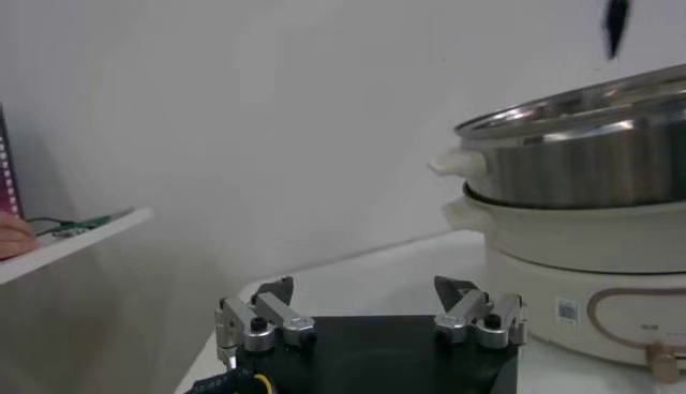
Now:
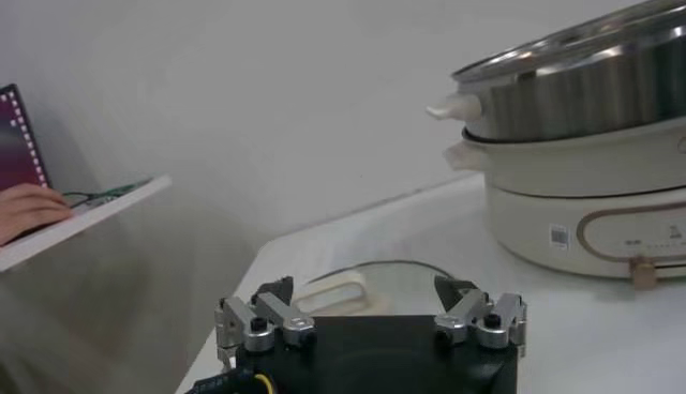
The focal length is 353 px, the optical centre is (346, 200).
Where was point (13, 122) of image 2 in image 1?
out of view
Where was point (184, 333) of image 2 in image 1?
[152, 379]
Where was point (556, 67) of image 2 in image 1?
[565, 135]
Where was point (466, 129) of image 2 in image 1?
[467, 184]
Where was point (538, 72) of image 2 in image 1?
[546, 138]
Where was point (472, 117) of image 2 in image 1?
[475, 175]
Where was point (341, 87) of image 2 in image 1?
[338, 131]
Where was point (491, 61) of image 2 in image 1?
[494, 117]
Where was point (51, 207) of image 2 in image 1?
[15, 240]
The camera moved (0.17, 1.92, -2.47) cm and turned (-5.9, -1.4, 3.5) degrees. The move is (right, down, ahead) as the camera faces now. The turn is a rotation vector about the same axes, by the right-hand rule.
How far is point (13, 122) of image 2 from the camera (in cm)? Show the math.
Match in image 1: out of view, so can't triangulate
Depth ≈ 67.8 cm
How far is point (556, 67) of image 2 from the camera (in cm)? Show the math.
Match in image 1: (565, 135)
Lens distortion: small
Without the rotation = (565, 135) rotated by (5.9, 1.4, -3.5) degrees = (578, 81)
Parallax in x = 578 - 556 = 22 px
Pixels from centre = 578 - 346 = 232 px
Depth = (focal length * move right - pixels from centre * move ahead) / parallax = (353 * 0.17 - 232 * (-2.47)) / 22 = (60.01 - (-573.04)) / 22 = 633.05 / 22 = 28.8 cm
